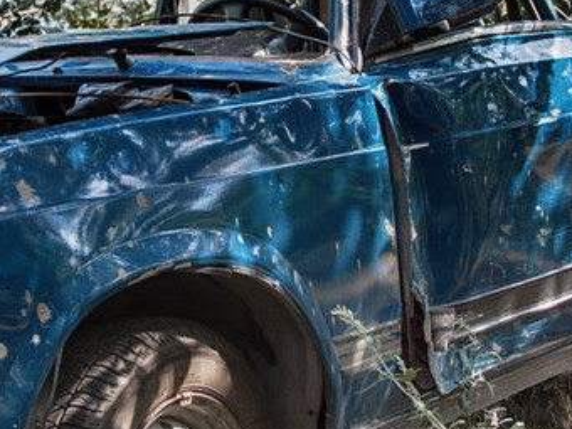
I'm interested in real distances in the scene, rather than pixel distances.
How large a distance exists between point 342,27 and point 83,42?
0.71 m

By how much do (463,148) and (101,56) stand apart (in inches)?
41.0

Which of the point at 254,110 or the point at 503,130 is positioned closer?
the point at 254,110

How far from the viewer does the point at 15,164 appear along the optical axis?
2.26 meters

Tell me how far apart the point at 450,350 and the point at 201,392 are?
817 mm

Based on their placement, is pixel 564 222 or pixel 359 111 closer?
pixel 359 111

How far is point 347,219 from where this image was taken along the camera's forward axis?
2.87 m

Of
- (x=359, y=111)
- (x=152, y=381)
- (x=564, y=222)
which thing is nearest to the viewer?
(x=152, y=381)

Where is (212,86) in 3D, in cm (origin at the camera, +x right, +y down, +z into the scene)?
(-19, -33, 293)

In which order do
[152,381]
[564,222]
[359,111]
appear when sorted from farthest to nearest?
[564,222] > [359,111] > [152,381]

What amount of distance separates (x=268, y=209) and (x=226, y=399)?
1.52 ft

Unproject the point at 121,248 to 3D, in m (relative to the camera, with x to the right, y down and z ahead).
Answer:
(-0.35, 0.07, 2.38)

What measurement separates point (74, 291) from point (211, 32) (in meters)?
1.32

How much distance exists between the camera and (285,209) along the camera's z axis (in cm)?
273

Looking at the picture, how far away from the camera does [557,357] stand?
365 cm

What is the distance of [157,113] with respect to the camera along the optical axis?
101 inches

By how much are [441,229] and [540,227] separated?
1.46 feet

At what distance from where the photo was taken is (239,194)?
2.63 metres

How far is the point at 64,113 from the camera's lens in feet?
9.84

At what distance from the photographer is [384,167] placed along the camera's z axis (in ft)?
9.81

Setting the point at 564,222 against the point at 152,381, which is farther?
the point at 564,222

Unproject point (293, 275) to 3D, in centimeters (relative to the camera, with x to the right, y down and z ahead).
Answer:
(2, 14, 271)

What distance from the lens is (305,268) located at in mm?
2759
